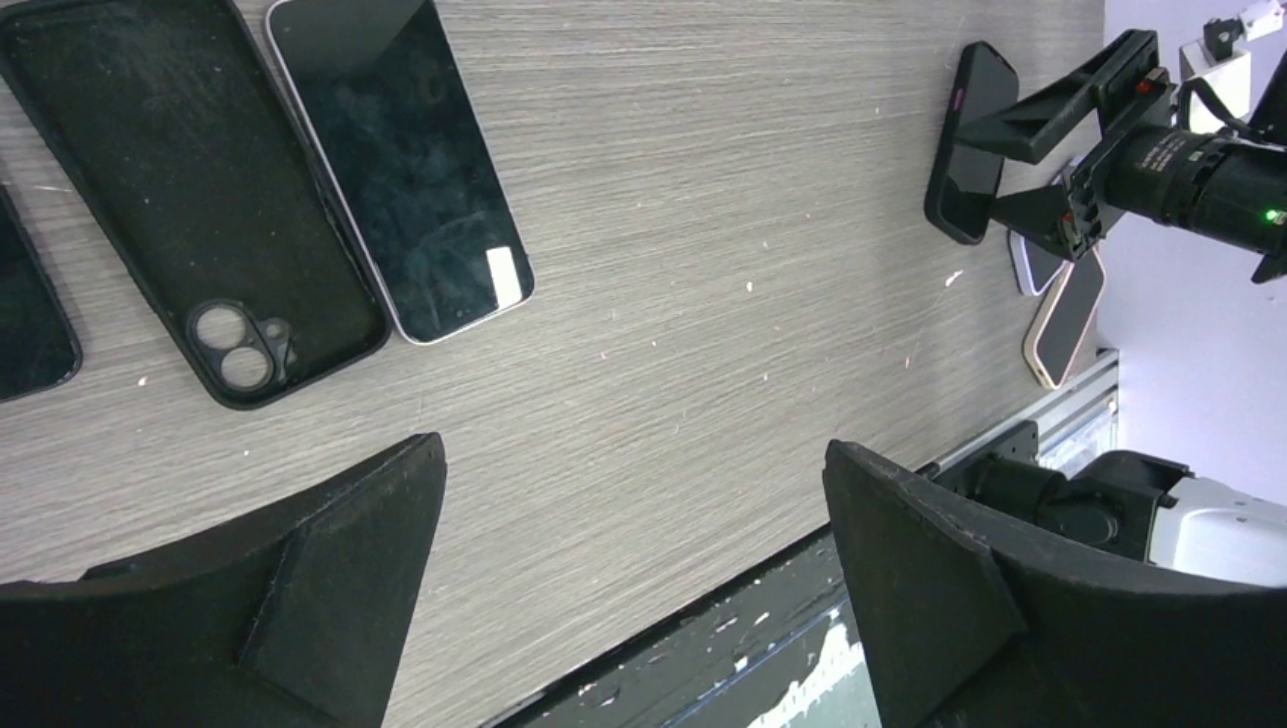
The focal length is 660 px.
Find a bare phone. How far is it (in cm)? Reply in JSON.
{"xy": [1061, 326], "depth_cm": 65.4}
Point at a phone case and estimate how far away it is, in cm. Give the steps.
Pixel: (135, 75)
Opposite edges: (100, 224), (294, 127)
Size in pixels = sqrt((294 - 100)**2 + (224 - 127)**2) = 217 px
True size ~ 7.6 cm
Depth = focal length * true size / size in pixels = 660 * 7.6 / 217 = 23.1 cm
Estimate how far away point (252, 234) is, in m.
0.258
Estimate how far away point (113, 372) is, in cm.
24.1
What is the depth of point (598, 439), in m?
0.368
